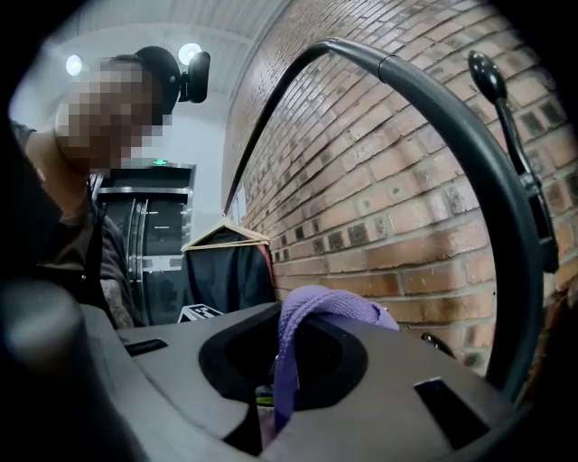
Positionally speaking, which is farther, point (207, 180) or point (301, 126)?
point (207, 180)

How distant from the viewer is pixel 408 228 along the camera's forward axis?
0.719ft

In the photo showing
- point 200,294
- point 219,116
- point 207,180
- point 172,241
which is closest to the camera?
point 200,294

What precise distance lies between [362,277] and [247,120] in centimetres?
172.6

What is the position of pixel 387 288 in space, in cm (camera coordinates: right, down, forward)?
(21.8, 12.5, 24.8)

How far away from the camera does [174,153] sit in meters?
2.07

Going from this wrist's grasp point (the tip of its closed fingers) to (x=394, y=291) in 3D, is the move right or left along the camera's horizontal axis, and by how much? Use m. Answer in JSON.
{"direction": "right", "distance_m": 0.233}

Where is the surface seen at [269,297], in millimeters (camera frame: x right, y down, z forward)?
(-88, 311, 605)

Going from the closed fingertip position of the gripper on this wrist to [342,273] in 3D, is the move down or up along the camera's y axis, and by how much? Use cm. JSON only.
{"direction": "down", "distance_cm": 6.3}

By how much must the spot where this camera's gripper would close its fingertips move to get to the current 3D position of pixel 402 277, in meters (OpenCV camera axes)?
(0.241, 0.041, 0.119)

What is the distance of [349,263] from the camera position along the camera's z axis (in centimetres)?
33.3

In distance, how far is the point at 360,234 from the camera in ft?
1.02

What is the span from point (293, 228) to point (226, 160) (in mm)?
2303

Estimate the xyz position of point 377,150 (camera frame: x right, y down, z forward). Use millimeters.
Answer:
(210, -193, 262)

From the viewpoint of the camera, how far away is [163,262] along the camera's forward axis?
1.73 meters

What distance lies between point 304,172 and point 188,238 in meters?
2.31

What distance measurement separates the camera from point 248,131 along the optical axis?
1.11 m

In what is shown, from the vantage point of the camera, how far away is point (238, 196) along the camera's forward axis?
124.7cm

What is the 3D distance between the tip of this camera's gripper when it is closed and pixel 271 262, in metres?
0.61

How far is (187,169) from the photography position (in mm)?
2143

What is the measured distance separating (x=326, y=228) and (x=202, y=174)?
9.203ft

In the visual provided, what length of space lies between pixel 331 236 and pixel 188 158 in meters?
3.17

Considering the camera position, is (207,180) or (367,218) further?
(207,180)

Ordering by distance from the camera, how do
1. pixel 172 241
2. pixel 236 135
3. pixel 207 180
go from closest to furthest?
pixel 236 135 → pixel 172 241 → pixel 207 180

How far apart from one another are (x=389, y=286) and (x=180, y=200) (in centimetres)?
294.7

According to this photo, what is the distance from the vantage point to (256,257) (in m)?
0.67

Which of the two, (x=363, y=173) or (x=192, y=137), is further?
(x=192, y=137)
